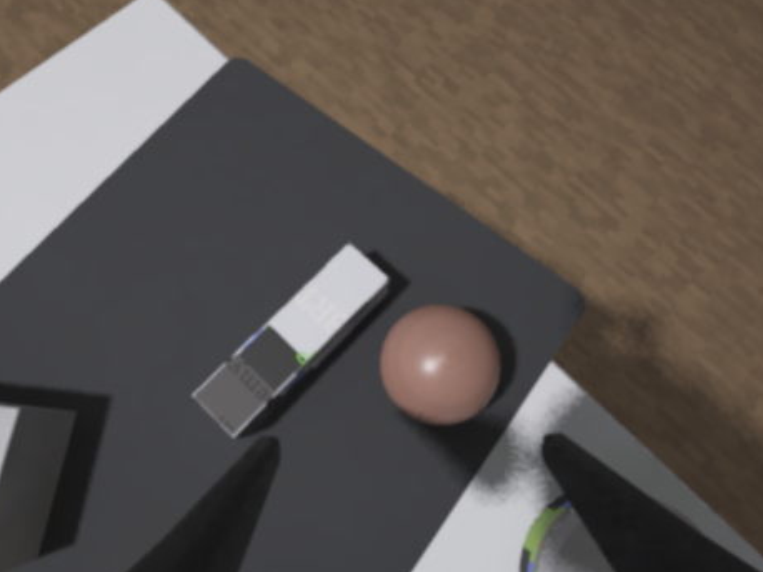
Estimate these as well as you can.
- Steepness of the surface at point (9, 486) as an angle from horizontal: 90°
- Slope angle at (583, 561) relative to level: 0°
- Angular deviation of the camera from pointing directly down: 16°
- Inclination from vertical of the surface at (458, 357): 81°
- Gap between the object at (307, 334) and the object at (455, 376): 0.02 meters
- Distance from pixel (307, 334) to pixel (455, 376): 0.07 meters
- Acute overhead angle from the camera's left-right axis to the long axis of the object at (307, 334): 47°
